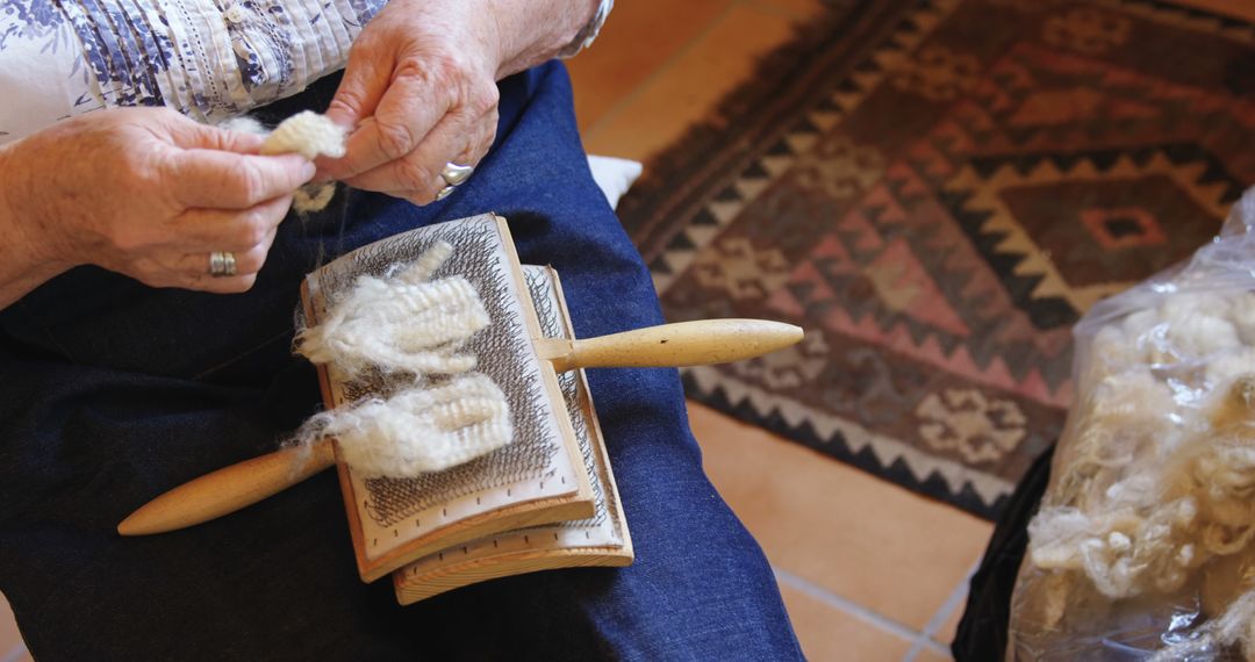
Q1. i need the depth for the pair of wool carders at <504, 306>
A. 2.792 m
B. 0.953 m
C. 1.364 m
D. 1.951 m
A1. B.

